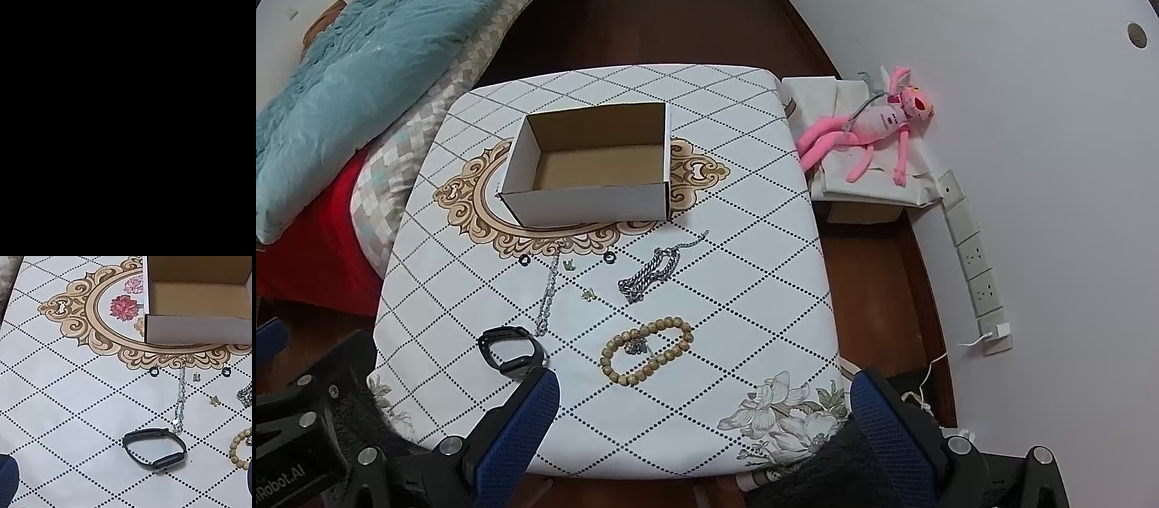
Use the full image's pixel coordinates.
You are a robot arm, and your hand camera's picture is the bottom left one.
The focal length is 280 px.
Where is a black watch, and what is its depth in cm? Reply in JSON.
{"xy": [154, 448], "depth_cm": 33.7}
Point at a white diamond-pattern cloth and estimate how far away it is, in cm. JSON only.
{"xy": [84, 430], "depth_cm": 34.8}
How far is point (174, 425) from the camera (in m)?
0.346
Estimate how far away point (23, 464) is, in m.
0.331
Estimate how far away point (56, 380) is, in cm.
37.4
